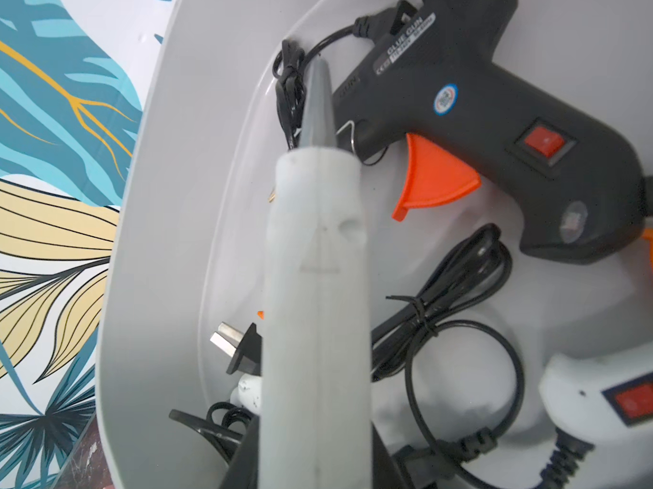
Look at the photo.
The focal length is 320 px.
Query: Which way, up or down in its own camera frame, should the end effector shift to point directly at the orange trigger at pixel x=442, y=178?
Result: Needs to go up.
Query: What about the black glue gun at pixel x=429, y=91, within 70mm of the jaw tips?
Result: No.
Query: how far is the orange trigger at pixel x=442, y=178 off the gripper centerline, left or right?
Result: Roughly 61mm to the right.
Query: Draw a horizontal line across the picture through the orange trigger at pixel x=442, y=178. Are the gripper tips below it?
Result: Yes.
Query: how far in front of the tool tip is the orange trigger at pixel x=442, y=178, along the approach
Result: I'd say 85mm.
